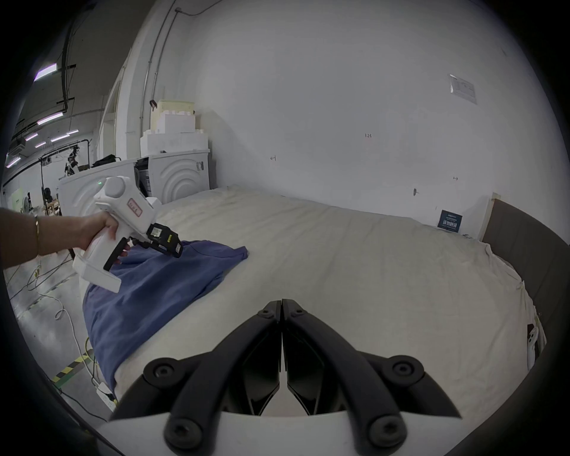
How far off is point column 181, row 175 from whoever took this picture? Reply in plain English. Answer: It's 1.101 m away.
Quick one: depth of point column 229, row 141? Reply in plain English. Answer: Estimated at 1.291 m.
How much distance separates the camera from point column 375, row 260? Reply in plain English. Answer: Its depth is about 0.464 m.
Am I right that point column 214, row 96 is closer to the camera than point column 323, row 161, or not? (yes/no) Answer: No
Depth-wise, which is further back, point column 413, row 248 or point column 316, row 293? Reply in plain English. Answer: Point column 413, row 248 is the farther one.
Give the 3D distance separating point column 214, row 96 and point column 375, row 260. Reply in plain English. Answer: I'd say 1.792 m.
